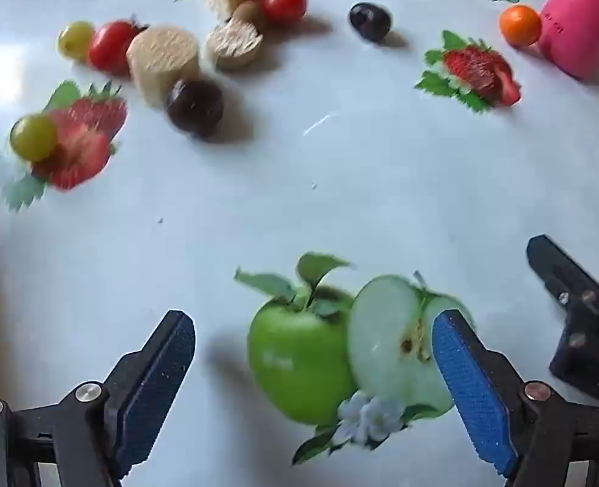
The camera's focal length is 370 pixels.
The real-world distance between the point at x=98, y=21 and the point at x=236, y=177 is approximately 167mm.
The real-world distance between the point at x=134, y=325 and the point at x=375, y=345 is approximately 95mm.
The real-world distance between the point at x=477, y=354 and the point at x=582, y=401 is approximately 93mm.
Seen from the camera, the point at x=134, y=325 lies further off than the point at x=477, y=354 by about 51mm.
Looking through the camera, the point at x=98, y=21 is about 196mm away.
